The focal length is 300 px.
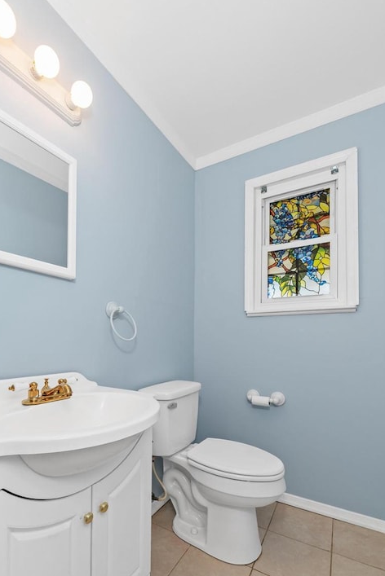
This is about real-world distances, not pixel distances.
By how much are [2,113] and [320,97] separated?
1.69 metres

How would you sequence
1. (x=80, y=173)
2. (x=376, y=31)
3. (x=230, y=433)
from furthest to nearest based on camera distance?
(x=230, y=433)
(x=376, y=31)
(x=80, y=173)

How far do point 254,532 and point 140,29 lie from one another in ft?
7.80

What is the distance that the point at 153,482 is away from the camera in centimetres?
160

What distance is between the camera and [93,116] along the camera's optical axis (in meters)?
1.45

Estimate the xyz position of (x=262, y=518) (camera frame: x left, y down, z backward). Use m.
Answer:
(-0.40, 1.33, -1.56)

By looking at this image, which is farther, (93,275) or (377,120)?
(377,120)

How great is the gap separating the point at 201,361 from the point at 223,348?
7.7 inches

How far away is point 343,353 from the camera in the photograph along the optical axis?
1.72 m

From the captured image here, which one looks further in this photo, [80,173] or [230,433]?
[230,433]

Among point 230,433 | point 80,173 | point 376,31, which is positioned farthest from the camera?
point 230,433

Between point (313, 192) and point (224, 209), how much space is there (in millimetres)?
567

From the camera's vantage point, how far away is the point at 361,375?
1.66 meters

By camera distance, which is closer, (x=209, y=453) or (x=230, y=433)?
(x=209, y=453)

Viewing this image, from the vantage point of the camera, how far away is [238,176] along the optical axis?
223 centimetres

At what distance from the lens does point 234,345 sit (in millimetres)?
2030

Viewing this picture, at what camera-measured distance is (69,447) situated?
1.86 ft

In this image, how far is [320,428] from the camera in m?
1.70

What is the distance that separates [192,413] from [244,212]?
1.37m

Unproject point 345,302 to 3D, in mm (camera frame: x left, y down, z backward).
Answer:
(-850, 105, -1754)

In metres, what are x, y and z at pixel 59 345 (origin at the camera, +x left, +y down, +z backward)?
(0.54, 0.24, -1.13)

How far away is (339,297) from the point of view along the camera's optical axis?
70.9 inches

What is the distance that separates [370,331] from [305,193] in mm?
952
